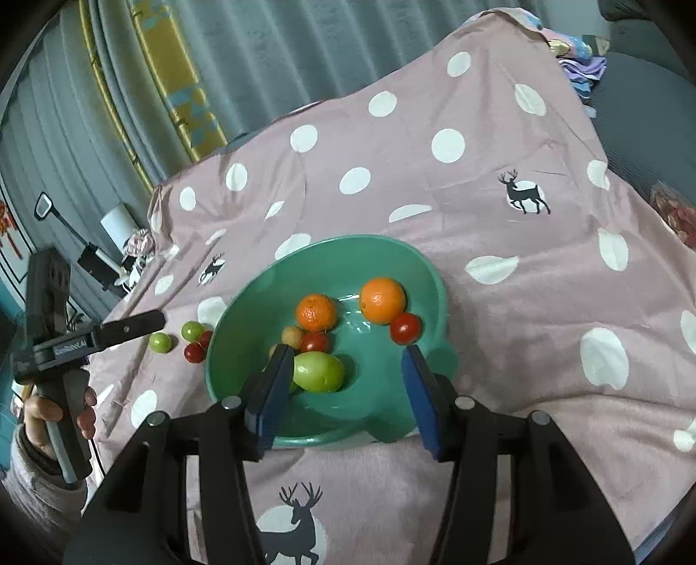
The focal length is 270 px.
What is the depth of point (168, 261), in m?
0.646
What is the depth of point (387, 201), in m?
0.448
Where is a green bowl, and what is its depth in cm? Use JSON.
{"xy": [370, 403], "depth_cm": 21.2}
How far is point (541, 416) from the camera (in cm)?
6.1
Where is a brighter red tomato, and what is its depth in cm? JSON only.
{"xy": [404, 330], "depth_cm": 23.1}
